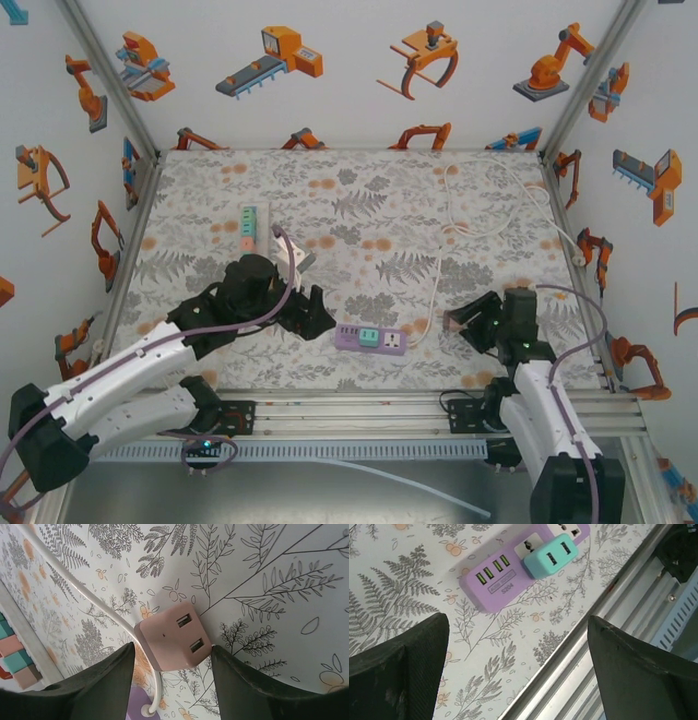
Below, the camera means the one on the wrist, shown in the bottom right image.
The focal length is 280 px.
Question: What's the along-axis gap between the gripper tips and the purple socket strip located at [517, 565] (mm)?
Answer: 120 mm

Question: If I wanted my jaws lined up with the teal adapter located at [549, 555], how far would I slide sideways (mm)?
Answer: right: 29 mm

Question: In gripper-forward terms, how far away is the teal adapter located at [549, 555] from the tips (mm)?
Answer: 104 mm

